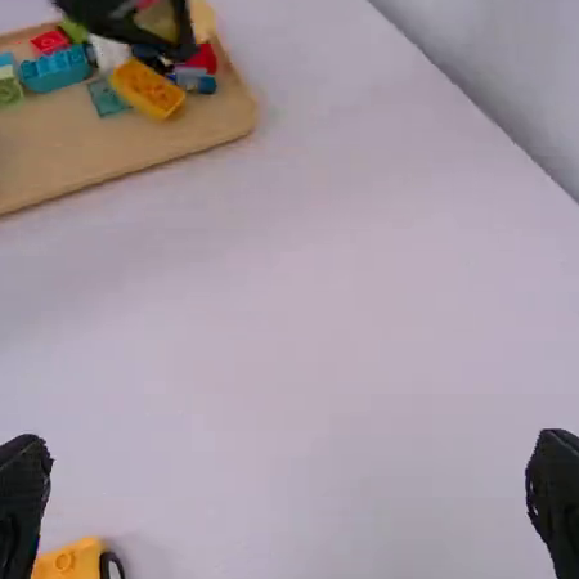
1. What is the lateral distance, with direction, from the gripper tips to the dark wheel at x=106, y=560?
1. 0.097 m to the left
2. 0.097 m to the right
1. 0.097 m to the left
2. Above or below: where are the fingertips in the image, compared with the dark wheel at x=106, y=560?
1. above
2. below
1. above
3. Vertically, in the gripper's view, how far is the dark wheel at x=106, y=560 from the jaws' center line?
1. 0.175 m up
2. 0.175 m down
2. 0.175 m down
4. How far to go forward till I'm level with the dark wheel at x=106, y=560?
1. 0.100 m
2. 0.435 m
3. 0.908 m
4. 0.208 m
1. 0.100 m
